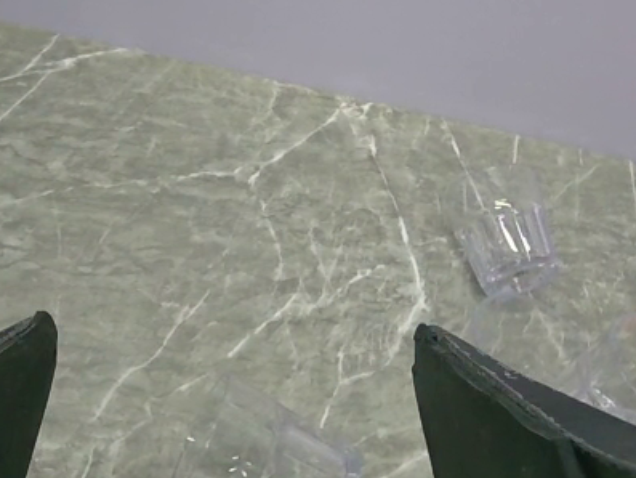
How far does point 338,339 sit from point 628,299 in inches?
12.12

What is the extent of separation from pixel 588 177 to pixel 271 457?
512 mm

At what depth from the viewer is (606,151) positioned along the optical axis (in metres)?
0.771

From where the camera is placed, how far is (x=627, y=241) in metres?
0.673

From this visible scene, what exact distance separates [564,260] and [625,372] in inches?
4.71

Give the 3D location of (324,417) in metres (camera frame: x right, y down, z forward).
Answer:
(0.004, 0.124, 0.434)

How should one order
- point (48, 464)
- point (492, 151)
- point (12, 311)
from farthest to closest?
point (492, 151) → point (12, 311) → point (48, 464)

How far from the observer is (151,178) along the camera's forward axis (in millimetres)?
525

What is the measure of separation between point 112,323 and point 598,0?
53.5 centimetres

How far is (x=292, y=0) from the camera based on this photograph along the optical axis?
60.6 cm

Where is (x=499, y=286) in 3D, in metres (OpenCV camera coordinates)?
(0.151, 0.040, 0.544)

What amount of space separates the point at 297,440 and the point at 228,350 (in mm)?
80

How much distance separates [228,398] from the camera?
16.44 inches

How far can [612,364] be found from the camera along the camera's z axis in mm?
553

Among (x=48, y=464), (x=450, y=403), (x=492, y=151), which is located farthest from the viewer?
(x=492, y=151)

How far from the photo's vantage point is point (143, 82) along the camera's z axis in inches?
23.66

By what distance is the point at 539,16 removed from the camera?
63.4cm

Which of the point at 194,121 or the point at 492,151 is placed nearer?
the point at 194,121

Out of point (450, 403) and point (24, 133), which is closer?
point (450, 403)

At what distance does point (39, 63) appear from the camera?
57.5cm

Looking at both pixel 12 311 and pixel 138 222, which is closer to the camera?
pixel 12 311

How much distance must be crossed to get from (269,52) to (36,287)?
0.348m

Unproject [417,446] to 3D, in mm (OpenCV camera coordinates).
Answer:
(69, 146, 442)
